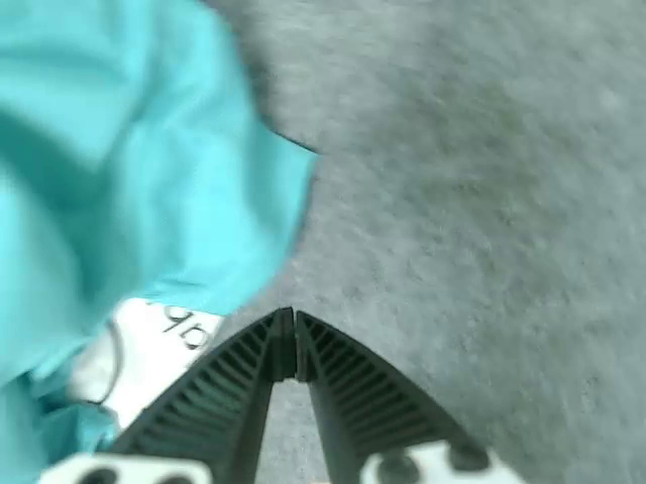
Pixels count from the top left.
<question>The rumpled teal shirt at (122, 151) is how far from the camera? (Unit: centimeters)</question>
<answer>About 19.6 cm</answer>
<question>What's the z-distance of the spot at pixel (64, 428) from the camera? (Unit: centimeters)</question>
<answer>About 21.4 cm</answer>
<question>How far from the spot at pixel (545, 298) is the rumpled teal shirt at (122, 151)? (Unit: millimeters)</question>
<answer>About 223 mm</answer>
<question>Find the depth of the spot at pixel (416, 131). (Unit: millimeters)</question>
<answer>About 246 mm</answer>
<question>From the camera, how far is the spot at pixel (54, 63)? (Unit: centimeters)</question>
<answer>About 17.3 cm</answer>
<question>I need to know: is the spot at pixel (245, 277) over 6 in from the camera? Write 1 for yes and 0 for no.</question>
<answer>1</answer>
